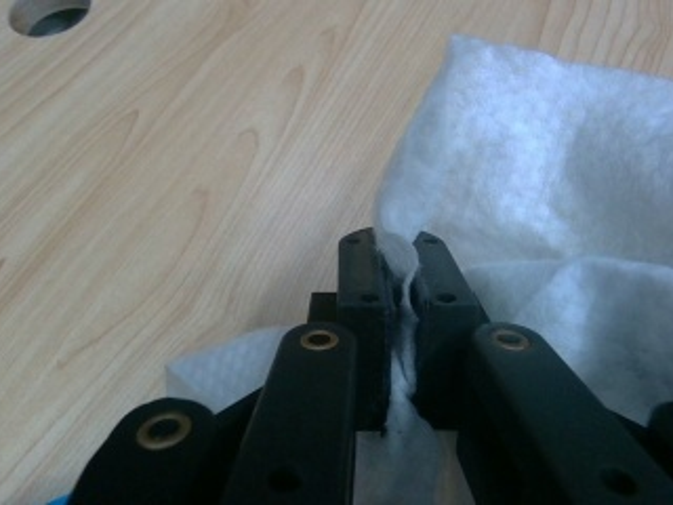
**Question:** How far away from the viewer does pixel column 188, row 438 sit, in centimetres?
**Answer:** ~5.7 cm

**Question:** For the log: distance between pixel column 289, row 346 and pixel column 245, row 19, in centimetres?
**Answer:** ~25.8 cm

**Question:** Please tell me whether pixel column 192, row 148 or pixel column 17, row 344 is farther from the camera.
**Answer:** Pixel column 192, row 148

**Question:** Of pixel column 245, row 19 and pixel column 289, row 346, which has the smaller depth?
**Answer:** Pixel column 289, row 346

